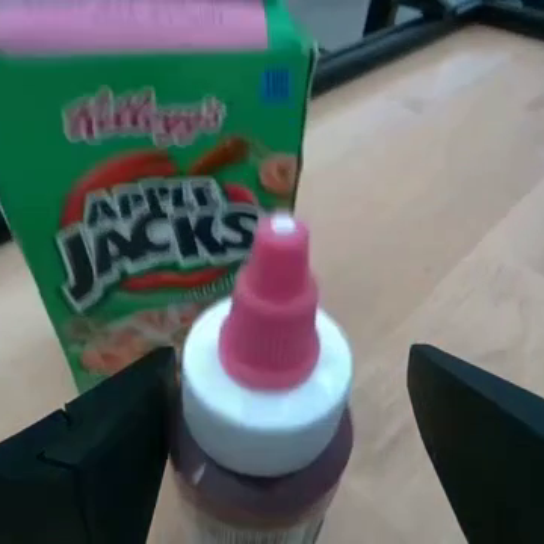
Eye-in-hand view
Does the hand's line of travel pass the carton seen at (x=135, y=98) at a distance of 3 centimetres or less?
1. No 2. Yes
1

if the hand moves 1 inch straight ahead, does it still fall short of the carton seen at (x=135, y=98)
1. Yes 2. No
2

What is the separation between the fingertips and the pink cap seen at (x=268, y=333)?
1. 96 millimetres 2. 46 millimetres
2

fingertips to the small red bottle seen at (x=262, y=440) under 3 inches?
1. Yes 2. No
1

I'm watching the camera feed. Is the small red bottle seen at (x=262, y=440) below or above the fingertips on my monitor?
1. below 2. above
1

